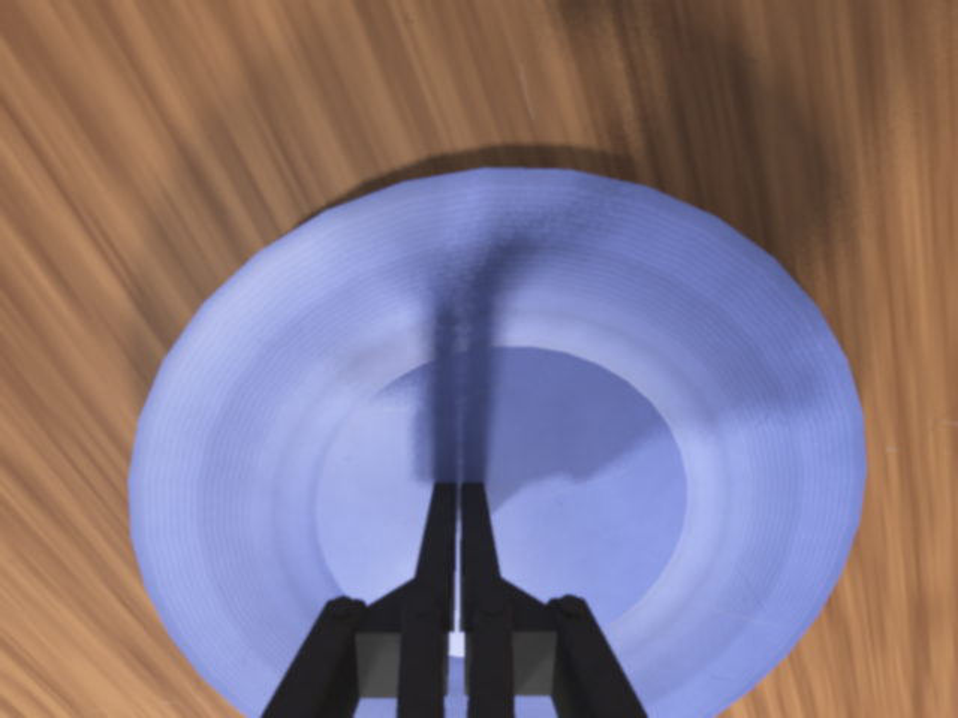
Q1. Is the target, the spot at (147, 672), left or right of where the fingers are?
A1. Left, I think.

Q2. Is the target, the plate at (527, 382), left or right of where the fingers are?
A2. Right, I think.

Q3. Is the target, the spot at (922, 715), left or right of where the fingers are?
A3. Right, I think.

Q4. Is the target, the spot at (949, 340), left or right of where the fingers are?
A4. Right, I think.

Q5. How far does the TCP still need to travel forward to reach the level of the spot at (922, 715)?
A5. I'd say 14 millimetres.

